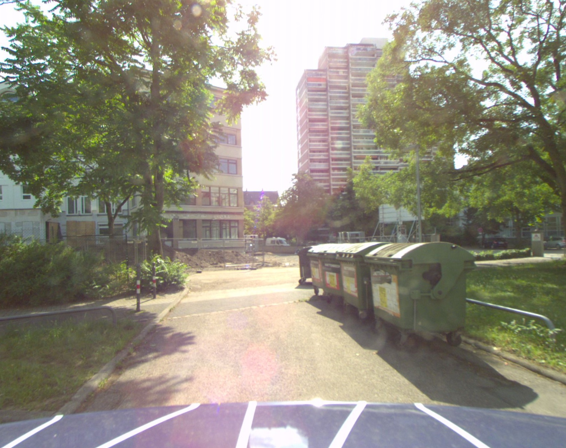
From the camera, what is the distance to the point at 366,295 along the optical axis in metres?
5.36

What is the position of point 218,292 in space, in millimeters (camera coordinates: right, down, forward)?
(-2331, 2420, 11201)

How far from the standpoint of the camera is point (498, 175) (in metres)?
16.4

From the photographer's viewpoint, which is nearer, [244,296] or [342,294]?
[342,294]

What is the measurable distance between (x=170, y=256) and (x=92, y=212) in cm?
2354

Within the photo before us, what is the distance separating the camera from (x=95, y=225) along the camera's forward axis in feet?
126

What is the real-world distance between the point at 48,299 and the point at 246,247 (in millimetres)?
37082

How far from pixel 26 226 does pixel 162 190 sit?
116 feet

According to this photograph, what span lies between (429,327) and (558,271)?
13.1 meters

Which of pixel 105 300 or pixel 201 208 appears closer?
pixel 105 300

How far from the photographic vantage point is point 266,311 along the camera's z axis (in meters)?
8.32

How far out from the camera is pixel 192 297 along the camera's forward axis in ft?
32.8

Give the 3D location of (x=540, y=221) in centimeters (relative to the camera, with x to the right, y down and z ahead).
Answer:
(3355, -20, 4613)

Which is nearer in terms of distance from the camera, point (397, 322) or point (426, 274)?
point (426, 274)

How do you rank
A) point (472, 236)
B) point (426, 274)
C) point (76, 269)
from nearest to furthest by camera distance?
point (426, 274) → point (76, 269) → point (472, 236)

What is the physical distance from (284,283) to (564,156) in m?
13.9

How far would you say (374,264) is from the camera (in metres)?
5.35

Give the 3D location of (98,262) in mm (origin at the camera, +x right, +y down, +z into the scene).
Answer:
(-5337, 1084, 8811)

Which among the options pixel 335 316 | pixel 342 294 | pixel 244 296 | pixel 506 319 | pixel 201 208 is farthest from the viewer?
pixel 201 208

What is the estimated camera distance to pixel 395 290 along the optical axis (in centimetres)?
473

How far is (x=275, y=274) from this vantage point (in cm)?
1873

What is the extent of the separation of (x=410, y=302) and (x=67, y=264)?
9.07 m

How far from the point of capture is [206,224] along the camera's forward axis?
4632cm
